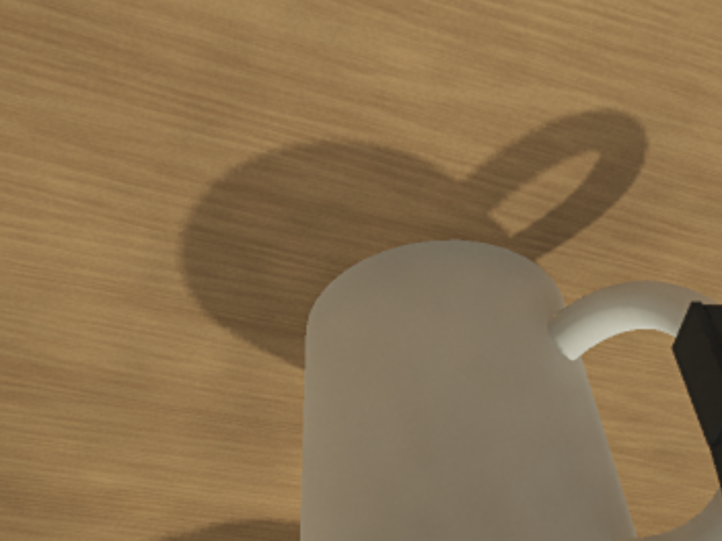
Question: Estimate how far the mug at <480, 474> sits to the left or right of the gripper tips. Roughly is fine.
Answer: 3 cm right

